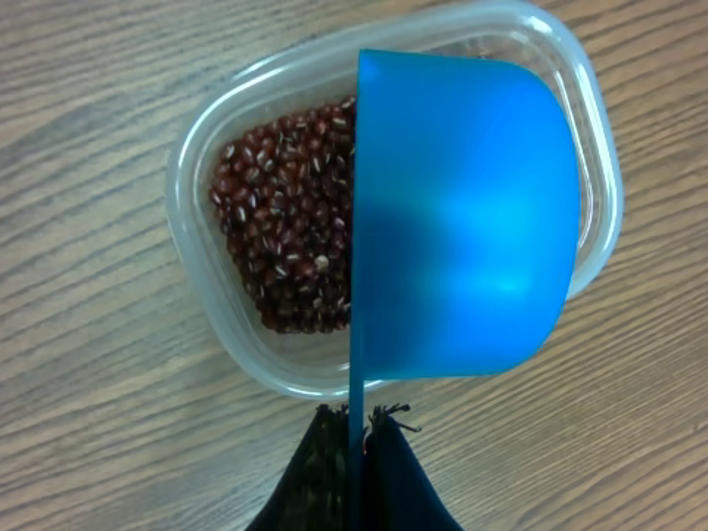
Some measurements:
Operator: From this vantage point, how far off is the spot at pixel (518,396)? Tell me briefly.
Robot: About 26.7 cm from the camera.
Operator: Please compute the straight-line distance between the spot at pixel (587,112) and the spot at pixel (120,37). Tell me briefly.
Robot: I'd say 19.5 cm.
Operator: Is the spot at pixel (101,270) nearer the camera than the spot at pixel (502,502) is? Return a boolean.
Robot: true
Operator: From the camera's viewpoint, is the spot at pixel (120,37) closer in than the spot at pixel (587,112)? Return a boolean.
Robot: false
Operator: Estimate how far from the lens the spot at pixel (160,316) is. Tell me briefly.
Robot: The spot at pixel (160,316) sits about 22.4 cm away.
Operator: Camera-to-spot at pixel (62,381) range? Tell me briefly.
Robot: 21.9 cm from the camera.
